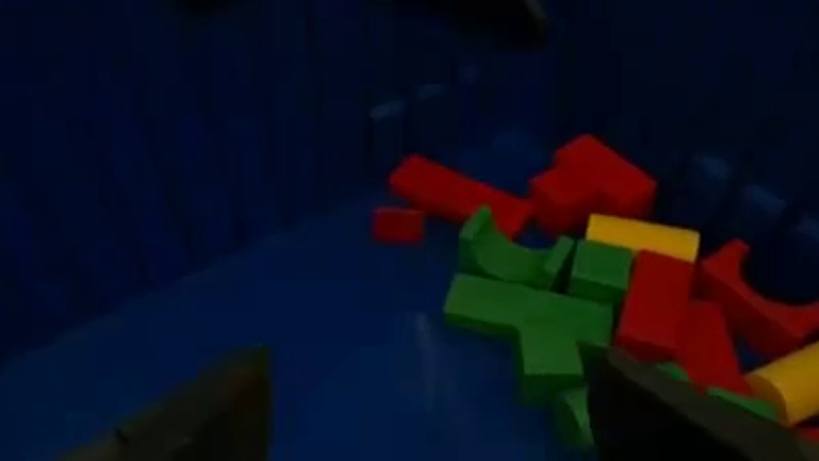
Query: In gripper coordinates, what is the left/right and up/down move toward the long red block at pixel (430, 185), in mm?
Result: 30 millimeters to the right, 51 millimeters down
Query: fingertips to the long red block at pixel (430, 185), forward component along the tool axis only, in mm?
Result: 322 millimeters
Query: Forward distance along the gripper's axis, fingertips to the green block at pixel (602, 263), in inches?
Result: 9.7 inches
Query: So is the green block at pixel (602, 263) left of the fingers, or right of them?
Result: right
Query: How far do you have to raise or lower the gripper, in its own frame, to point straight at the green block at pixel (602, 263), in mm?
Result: 75 millimeters down
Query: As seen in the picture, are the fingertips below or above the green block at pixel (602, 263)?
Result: below
